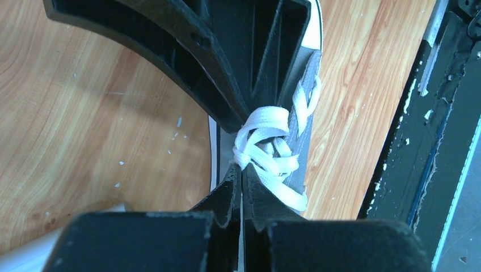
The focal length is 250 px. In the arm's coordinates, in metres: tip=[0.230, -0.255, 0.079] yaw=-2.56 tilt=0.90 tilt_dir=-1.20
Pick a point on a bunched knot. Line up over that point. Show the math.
Bunched knot: pixel (266, 148)
Going straight down, the gripper lands at: (222, 156)
Gap right in the image ≈ 0.017 m
Gap up in the image ≈ 0.011 m
Image right, in the arm's axes = (cos(yaw), sin(yaw)) = (cos(-2.56), sin(-2.56)) = (-0.836, -0.549)
Image up, in the arm's axes = (-sin(yaw), cos(yaw)) = (0.549, -0.836)
Move = gap right × image right + gap up × image up = 0.017 × (-0.836, -0.549) + 0.011 × (0.549, -0.836) = (-0.008, -0.019) m
New position = tip + move = (0.230, -0.255) + (-0.008, -0.019) = (0.222, -0.274) m
Distance to move = √((-0.008)² + (-0.019)²) = 0.021 m
Lined up before the move (within 0.02 m)? 0.021 ≥ 0.02, so no
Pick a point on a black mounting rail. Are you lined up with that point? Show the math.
Black mounting rail: pixel (431, 114)
Going straight down, the gripper lands at: (222, 156)
Gap right in the image ≈ 0.254 m
Gap up in the image ≈ 0.047 m
Image right, in the arm's axes = (cos(yaw), sin(yaw)) = (cos(-2.56), sin(-2.56)) = (-0.836, -0.549)
Image up, in the arm's axes = (-sin(yaw), cos(yaw)) = (0.549, -0.836)
Move = gap right × image right + gap up × image up = 0.254 × (-0.836, -0.549) + 0.047 × (0.549, -0.836) = (-0.187, -0.179) m
New position = tip + move = (0.230, -0.255) + (-0.187, -0.179) = (0.043, -0.434) m
Distance to move = √((-0.187)² + (-0.179)²) = 0.259 m
Lined up (within 0.02 m)? 0.259 ≥ 0.02, so no
